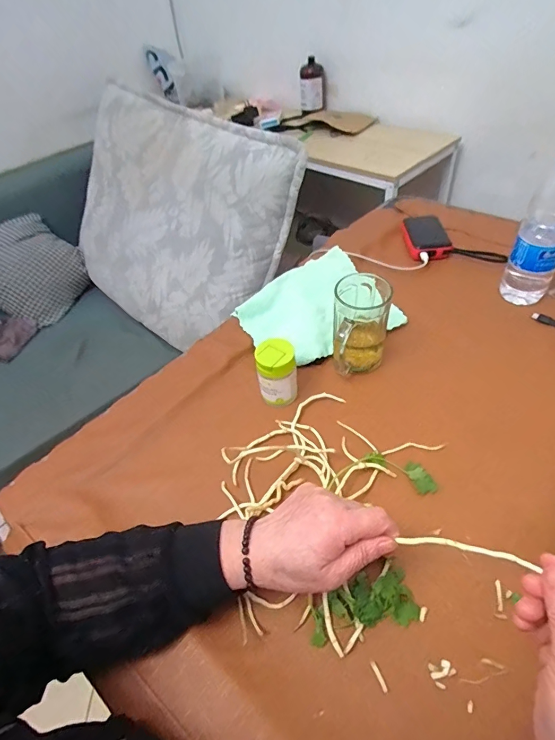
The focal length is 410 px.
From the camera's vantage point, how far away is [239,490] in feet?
1.521

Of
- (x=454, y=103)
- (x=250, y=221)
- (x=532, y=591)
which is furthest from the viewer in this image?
(x=454, y=103)

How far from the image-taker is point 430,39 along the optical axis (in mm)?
1081

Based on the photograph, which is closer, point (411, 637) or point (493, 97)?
point (411, 637)

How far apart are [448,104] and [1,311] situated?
5.013ft

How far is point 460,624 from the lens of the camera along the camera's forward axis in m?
0.361

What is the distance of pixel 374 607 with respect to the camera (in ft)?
1.198

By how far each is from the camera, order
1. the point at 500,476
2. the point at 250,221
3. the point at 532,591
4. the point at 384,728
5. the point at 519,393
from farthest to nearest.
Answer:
the point at 250,221 > the point at 519,393 > the point at 500,476 > the point at 384,728 > the point at 532,591

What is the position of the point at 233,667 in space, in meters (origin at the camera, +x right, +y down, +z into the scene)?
(-0.037, 0.250, 0.346)

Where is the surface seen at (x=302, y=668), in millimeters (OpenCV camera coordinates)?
(21, 252, 347)

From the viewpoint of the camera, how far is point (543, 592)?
0.883 feet

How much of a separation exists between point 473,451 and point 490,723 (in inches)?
10.28

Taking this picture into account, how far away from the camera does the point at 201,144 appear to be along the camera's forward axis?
1.054 meters

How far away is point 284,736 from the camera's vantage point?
0.316 metres

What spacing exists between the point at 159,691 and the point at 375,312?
1.436 feet

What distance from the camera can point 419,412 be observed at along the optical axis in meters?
0.545

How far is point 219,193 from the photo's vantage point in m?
1.015

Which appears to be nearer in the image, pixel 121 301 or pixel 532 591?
pixel 532 591

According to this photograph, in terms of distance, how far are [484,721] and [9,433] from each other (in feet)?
4.591

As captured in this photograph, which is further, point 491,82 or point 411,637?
point 491,82

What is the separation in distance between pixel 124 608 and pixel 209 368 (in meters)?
0.323

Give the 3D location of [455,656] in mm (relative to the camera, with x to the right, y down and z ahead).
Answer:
(149, 240, 345)

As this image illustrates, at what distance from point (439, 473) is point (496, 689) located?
19.4 cm
